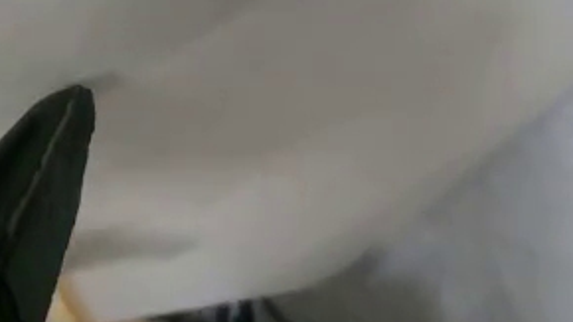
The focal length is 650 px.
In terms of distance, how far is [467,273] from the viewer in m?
0.70

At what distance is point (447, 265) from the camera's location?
70.6 cm

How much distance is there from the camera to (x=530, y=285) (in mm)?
679

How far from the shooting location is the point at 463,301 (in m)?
0.70

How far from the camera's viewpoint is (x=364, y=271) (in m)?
0.74

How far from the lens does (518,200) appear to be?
689 millimetres

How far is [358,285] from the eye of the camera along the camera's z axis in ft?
2.43
